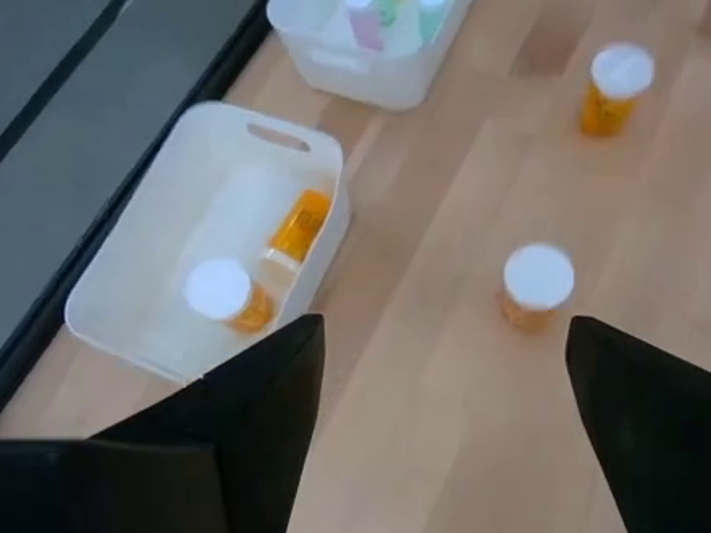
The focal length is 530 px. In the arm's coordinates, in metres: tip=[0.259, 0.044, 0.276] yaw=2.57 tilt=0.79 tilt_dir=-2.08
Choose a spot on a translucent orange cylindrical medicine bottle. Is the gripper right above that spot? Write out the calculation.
Translucent orange cylindrical medicine bottle: pixel (624, 63)
Going straight down, the gripper lands at: (439, 456)
Error right in the image: about 0.150 m
Error up in the image: about 0.274 m
Image right, in the arm's axes = (cos(yaw), sin(yaw)) = (cos(2.57), sin(2.57)) = (-0.841, 0.541)
Image up, in the arm's axes = (-sin(yaw), cos(yaw)) = (-0.541, -0.841)
Move = error right * image right + error up * image up = 0.150 * (-0.841, 0.541) + 0.274 * (-0.541, -0.841) = (-0.274, -0.149) m
Target = tip + move = (0.259, 0.044) + (-0.274, -0.149) = (-0.015, -0.105) m
Distance to move = sqrt((-0.274)^2 + (-0.149)^2) = 0.312 m
Lined up (within 0.02 m)? 0.312 >= 0.02, so no
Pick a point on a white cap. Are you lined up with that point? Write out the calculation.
White cap: pixel (538, 268)
Going straight down, the gripper lands at: (439, 456)
Error right in the image: about 0.068 m
Error up in the image: about 0.110 m
Image right, in the arm's axes = (cos(yaw), sin(yaw)) = (cos(2.57), sin(2.57)) = (-0.841, 0.541)
Image up, in the arm's axes = (-sin(yaw), cos(yaw)) = (-0.541, -0.841)
Move = error right * image right + error up * image up = 0.068 * (-0.841, 0.541) + 0.110 * (-0.541, -0.841) = (-0.117, -0.056) m
Target = tip + move = (0.259, 0.044) + (-0.117, -0.056) = (0.142, -0.012) m
Distance to move = sqrt((-0.117)^2 + (-0.056)^2) = 0.130 m
Lined up (within 0.02 m)? 0.130 >= 0.02, so no
